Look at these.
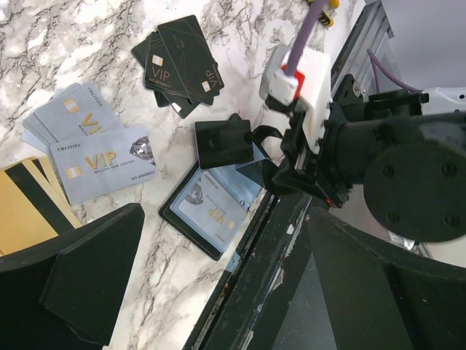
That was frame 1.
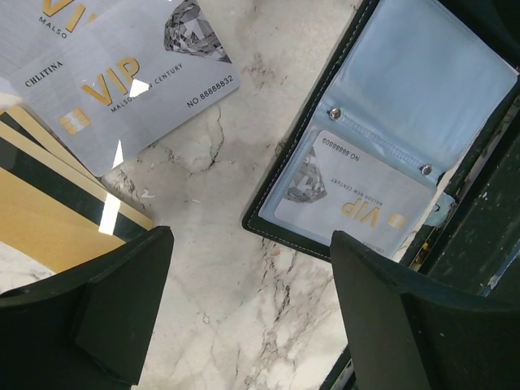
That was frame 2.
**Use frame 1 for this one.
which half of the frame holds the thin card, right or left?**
Left.

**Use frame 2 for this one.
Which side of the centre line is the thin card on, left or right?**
Right.

